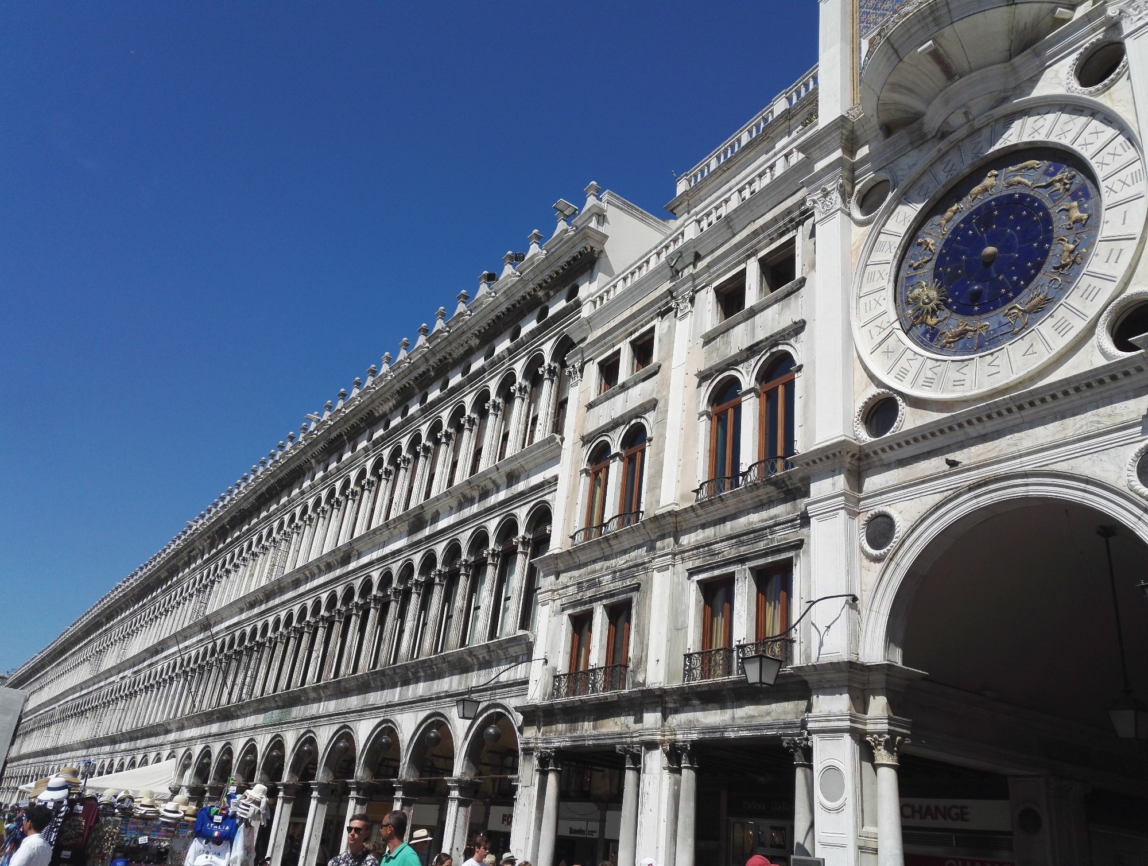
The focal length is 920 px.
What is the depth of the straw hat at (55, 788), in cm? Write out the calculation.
Opposite edges: (36, 796), (68, 796)
Actual size ≈ 34.3 cm
Size in pixels = 68 - 36 = 32 px
Depth = focal length · actual size / size in pixels = 920 · 34.3 / 32 = 986.1 cm
